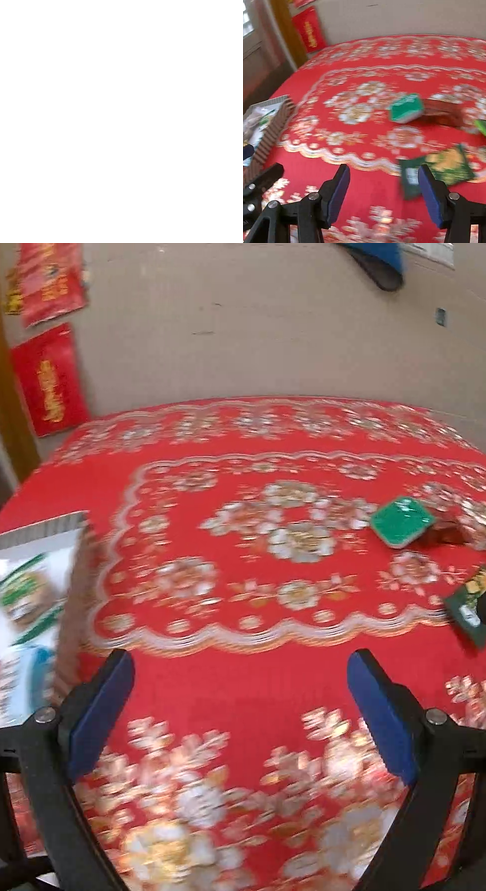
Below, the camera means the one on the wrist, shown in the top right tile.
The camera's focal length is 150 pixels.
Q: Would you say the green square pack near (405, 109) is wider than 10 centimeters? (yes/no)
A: No
